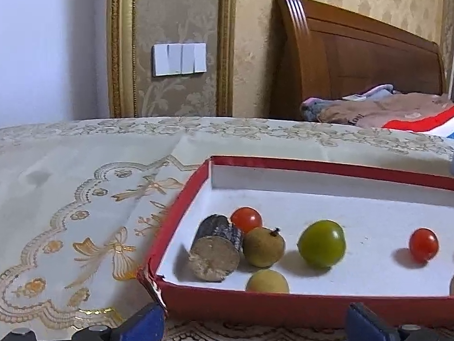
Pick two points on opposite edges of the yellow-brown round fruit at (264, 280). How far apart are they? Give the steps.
Physical size ≈ 2.3 cm
Edge pixels: (248, 280), (287, 281)
Size in pixels = √((287 - 248)² + (281 - 280)²) = 39 px
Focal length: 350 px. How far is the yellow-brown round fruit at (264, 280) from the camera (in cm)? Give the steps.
Depth = focal length · physical size / size in pixels = 350 · 2.3 / 39 = 20.6 cm
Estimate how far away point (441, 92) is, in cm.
223.2
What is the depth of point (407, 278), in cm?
24.6
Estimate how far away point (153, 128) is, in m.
0.564
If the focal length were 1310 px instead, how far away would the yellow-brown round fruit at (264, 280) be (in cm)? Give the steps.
Depth = focal length · physical size / size in pixels = 1310 · 2.3 / 39 = 77.3 cm
